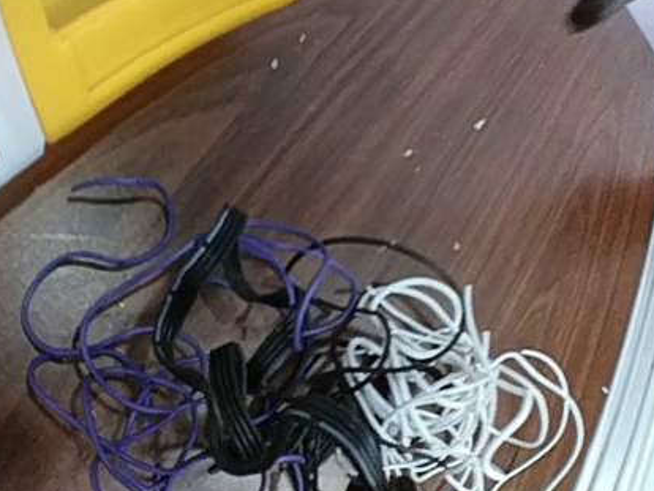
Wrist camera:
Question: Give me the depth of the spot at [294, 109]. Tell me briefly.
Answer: 215 millimetres, roughly.

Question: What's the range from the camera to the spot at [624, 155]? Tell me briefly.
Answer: Estimated at 376 millimetres.

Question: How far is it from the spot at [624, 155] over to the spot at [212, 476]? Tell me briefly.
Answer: That's roughly 379 millimetres.

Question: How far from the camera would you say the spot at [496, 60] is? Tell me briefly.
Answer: Looks like 304 millimetres.

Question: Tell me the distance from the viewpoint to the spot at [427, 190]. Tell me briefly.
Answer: About 247 millimetres from the camera.

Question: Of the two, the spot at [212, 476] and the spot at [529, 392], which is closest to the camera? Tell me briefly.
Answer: The spot at [212, 476].

